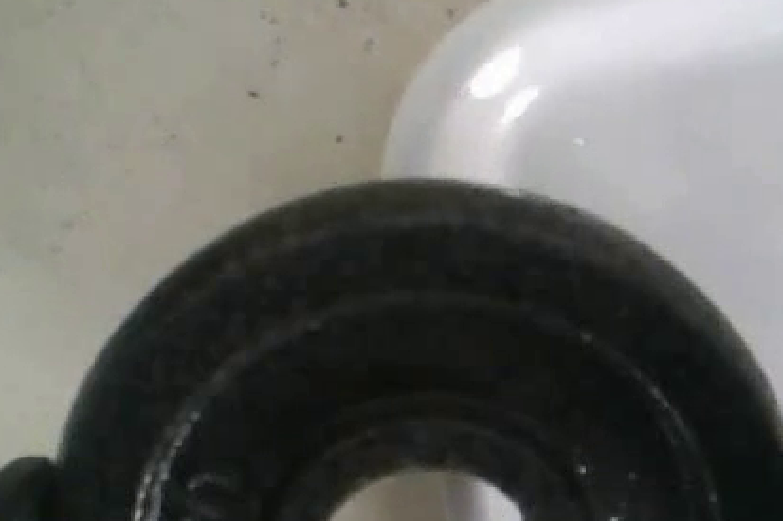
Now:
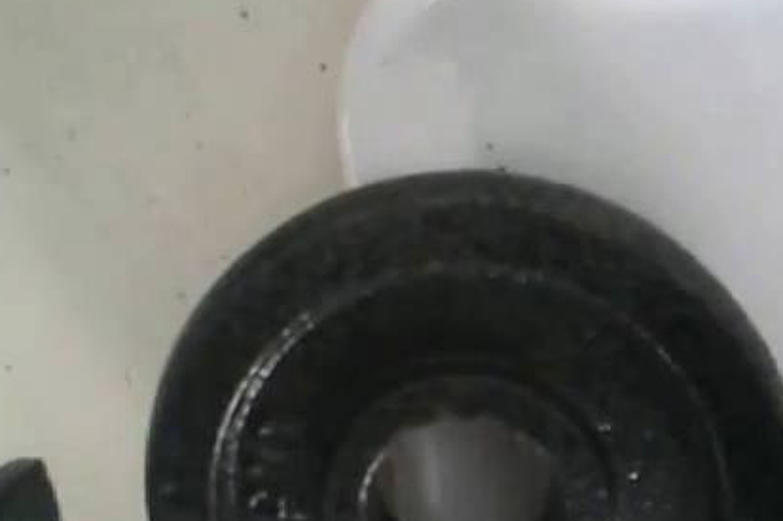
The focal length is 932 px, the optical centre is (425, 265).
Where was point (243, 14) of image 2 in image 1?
[252, 93]
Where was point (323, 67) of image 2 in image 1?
[339, 138]
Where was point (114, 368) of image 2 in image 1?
hidden
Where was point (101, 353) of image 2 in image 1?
hidden
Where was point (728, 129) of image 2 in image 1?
[737, 179]
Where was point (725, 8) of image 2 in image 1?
[729, 69]
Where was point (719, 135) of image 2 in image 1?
[728, 184]
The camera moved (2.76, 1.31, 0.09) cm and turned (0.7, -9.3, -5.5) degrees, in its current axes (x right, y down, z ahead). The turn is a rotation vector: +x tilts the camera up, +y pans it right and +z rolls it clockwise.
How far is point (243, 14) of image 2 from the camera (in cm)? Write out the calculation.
Same point in image 1: (252, 93)
Lens distortion: small
With the camera's turn undone = (252, 93) rotated by (-0.7, 9.3, 5.5) degrees = (422, 99)
Shift in x = 422 - 243 = 179 px
Pixels from centre = 422 - 425 = -3 px
Depth = (focal length · move right - pixels from centre · move ahead) / shift = (932 · 2.76 - (-3) · 0.09) / 179 = (2572.32 - (-0.27)) / 179 = 2572.59 / 179 = 14.4 cm
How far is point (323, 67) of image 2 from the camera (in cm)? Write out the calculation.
Same point in image 1: (339, 138)
Lens distortion: small
With the camera's turn undone = (339, 138) rotated by (-0.7, 9.3, 5.5) degrees = (502, 149)
Shift in x = 502 - 323 = 179 px
Pixels from centre = 502 - 425 = 77 px
Depth = (focal length · move right - pixels from centre · move ahead) / shift = (932 · 2.76 - 77 · 0.09) / 179 = (2572.32 - 6.93) / 179 = 2565.39 / 179 = 14.3 cm
